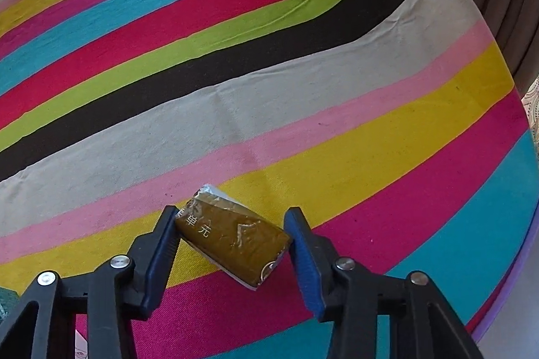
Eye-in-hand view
need width of the small olive-brown packet located at (x=233, y=239) about 2.8 centimetres
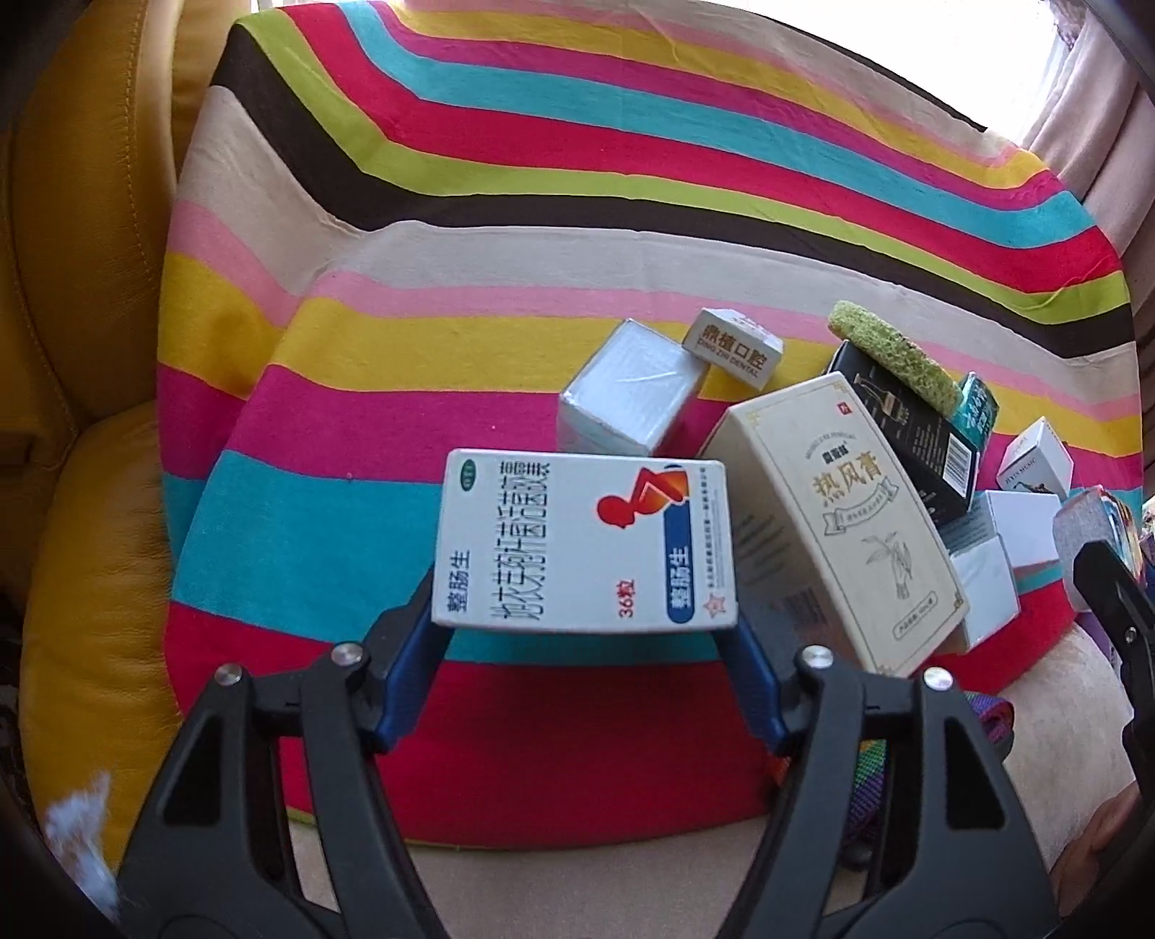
need width of the pill box located at (x=589, y=542) about 4.0 centimetres
